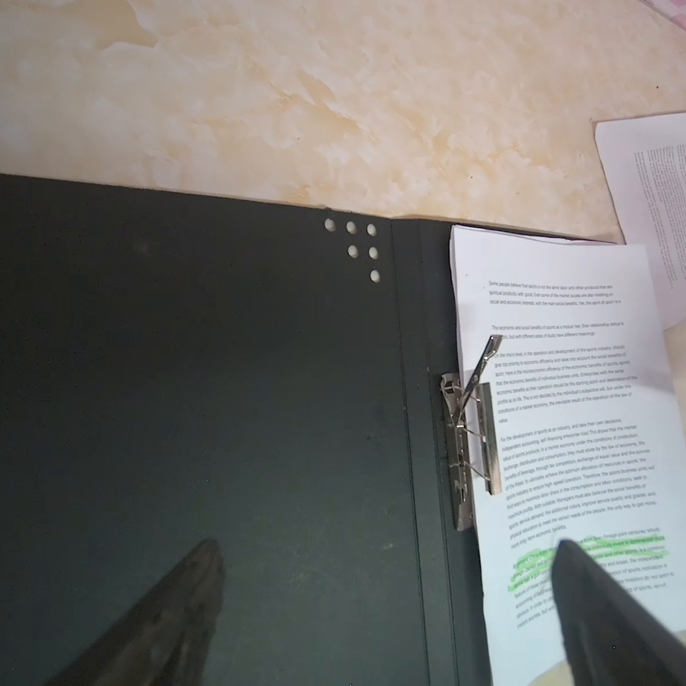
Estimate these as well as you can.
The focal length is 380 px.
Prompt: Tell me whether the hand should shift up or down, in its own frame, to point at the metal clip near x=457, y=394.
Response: down

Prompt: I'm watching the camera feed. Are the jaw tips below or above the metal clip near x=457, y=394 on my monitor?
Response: below

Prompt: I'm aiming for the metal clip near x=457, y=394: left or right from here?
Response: right

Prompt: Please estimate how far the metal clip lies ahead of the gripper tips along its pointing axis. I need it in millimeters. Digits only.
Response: 160

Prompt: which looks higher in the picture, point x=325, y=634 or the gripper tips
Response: the gripper tips

